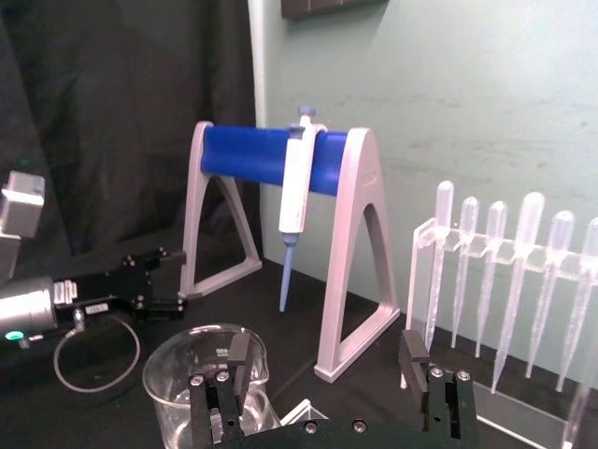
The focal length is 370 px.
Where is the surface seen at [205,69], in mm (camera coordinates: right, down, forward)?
(-224, -373, 878)

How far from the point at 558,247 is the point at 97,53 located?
0.82 meters

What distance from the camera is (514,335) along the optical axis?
2.440ft

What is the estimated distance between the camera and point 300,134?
39.6cm

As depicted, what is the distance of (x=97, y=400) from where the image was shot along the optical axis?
0.41 m

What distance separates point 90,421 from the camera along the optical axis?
388mm

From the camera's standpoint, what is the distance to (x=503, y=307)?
750 mm

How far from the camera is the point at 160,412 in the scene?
0.27m

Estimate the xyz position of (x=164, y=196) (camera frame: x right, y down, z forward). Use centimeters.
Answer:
(-32.8, -7.0, 90.3)

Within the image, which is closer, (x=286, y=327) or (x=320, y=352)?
(x=320, y=352)

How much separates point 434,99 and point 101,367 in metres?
0.72

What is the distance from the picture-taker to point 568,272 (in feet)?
0.93

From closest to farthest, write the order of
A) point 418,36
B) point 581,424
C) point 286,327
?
point 581,424
point 286,327
point 418,36

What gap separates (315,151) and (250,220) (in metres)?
0.73

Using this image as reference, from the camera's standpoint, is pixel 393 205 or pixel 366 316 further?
pixel 393 205

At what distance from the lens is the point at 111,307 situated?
1.341 ft

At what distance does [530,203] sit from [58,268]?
0.82 metres

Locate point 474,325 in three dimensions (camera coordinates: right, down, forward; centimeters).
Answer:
(38.7, 22.1, 80.4)

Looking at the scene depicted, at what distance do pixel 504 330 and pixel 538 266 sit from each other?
8.4 cm

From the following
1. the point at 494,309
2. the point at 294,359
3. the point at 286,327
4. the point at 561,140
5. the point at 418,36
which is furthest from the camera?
the point at 494,309

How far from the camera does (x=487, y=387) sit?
0.40m

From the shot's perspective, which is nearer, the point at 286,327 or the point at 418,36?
the point at 286,327

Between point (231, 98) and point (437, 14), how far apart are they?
1.685 feet
